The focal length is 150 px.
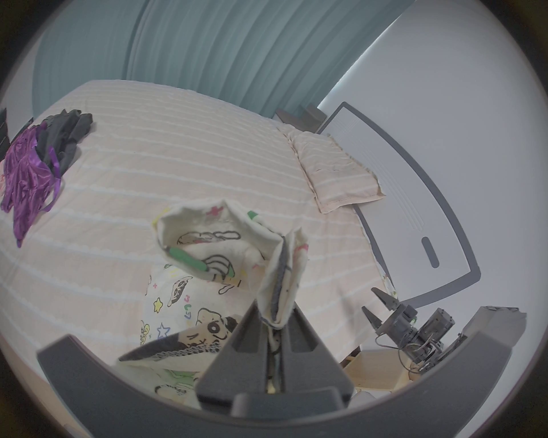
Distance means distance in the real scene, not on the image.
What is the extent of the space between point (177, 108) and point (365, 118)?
1.180m

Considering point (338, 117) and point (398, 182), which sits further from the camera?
point (338, 117)

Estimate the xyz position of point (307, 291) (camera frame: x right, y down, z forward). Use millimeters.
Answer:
(96, 199, 379)

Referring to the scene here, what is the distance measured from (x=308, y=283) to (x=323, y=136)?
1.066 meters

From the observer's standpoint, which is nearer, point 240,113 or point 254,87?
point 240,113

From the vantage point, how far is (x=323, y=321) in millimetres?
347

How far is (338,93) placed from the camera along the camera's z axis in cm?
104.6

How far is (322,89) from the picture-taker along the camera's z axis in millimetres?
1131

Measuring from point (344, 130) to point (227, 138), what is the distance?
0.913 meters

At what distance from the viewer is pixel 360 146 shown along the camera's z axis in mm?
854

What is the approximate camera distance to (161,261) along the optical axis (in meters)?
0.242

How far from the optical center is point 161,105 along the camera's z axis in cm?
50.3

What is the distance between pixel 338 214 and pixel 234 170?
53.2 centimetres

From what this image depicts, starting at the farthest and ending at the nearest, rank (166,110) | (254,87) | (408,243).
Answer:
(254,87) → (408,243) → (166,110)

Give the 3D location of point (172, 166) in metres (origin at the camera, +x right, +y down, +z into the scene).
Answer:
(-0.295, -0.153, 0.370)

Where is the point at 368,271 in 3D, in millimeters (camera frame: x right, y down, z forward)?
(442, 241, 591)

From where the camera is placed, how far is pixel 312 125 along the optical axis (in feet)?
4.147

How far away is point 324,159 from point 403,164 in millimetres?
453

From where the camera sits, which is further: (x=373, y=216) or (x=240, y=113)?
(x=240, y=113)

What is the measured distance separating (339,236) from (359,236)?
20.1cm

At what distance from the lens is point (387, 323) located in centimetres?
24.3

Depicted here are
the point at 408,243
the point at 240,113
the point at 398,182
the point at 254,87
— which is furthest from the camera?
the point at 254,87

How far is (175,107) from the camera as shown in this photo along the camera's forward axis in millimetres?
541
